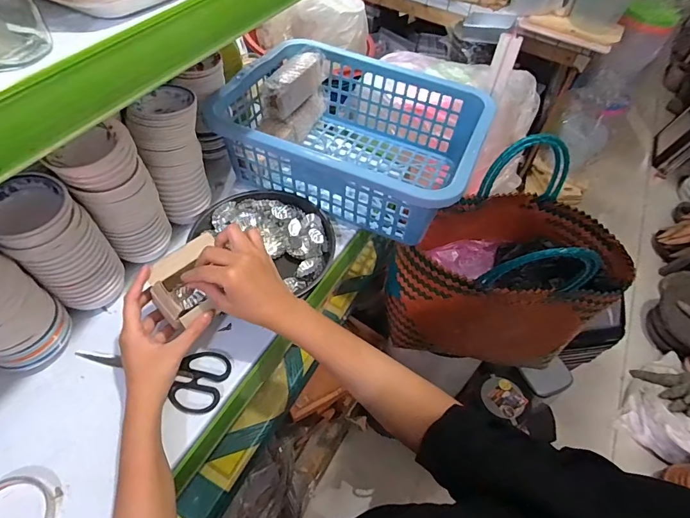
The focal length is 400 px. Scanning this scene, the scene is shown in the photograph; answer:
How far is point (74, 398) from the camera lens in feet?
1.606

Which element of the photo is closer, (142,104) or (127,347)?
(127,347)

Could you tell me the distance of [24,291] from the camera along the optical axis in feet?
1.473

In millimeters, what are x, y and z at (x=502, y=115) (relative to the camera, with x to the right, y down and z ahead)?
(354, -324, 908)

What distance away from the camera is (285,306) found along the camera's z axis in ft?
1.482

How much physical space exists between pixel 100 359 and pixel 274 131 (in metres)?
0.462

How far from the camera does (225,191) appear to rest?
0.715 meters

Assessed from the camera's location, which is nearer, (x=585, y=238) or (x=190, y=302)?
(x=190, y=302)

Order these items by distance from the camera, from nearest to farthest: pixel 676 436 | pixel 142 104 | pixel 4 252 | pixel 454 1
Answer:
pixel 4 252 < pixel 142 104 < pixel 676 436 < pixel 454 1

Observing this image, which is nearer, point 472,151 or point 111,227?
point 111,227

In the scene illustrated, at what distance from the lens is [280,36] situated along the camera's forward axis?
1.095m

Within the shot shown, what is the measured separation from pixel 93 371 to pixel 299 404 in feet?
1.362

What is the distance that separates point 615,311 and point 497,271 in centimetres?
85.7

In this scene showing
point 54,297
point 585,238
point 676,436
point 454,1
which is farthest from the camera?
point 454,1

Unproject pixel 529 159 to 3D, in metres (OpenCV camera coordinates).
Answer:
(0.938, -0.508, 2.054)

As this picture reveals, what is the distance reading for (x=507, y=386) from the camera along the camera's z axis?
1091mm

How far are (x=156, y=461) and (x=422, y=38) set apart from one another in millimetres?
2308

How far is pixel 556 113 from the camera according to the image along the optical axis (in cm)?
193.6

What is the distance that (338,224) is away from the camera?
2.229ft

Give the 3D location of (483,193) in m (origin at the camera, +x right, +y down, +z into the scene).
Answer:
(0.258, -0.121, 0.752)

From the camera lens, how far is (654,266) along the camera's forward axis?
7.089 feet

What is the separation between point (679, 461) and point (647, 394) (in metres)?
0.226

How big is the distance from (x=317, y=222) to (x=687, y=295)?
172.5cm
